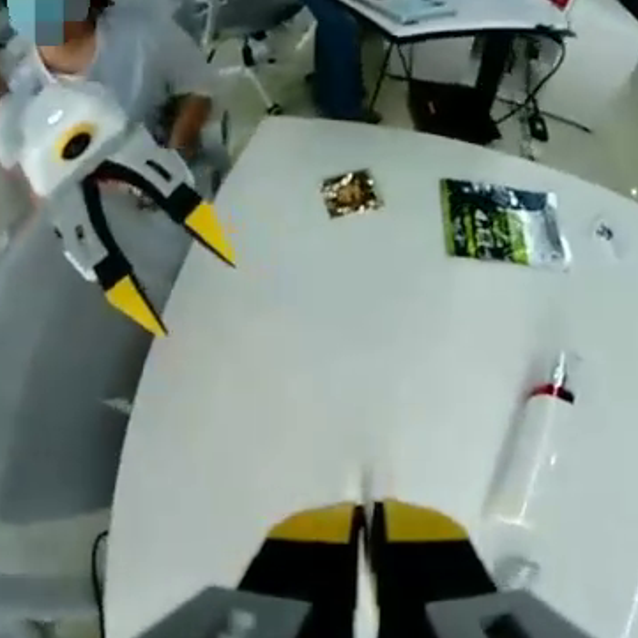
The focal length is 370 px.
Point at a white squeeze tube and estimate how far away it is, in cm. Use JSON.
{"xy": [536, 448], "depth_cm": 29.7}
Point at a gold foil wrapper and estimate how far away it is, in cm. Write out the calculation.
Location: (350, 195)
Opposite edges: (324, 198), (375, 188)
Apparent size = sqrt((375 - 324)^2 + (198 - 188)^2) = 52 px
Actual size: about 6.0 cm
Depth = focal length * actual size / apparent size = 370 * 6.0 / 52 = 42.7 cm
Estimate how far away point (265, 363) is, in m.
0.339
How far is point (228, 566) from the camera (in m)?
0.273
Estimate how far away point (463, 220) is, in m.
0.399
